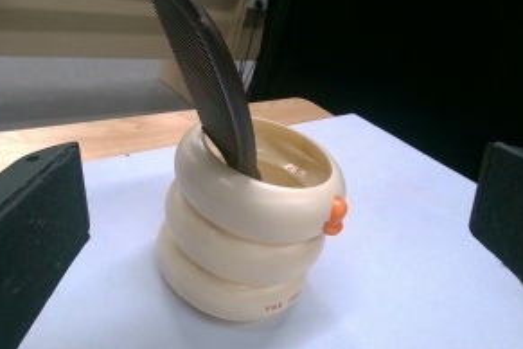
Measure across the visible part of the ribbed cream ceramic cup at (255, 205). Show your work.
Real span ≈ 12.5 cm
Edge pixels: (231, 318), (273, 123)
Span in the image = √((273 - 231)² + (318 - 123)²) = 199 px
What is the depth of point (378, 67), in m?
1.305
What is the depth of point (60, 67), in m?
2.167
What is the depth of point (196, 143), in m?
0.216
